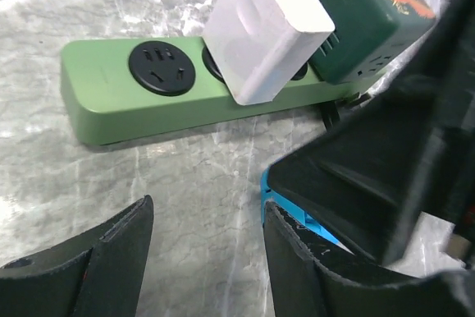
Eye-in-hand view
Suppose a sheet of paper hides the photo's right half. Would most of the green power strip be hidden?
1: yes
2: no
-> 2
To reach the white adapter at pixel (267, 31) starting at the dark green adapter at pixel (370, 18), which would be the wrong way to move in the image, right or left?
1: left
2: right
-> 2
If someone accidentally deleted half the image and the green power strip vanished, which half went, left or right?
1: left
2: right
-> 1
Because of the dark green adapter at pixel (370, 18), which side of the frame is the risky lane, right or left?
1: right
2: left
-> 1
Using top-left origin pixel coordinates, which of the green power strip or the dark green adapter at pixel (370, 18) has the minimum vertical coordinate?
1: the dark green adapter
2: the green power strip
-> 1
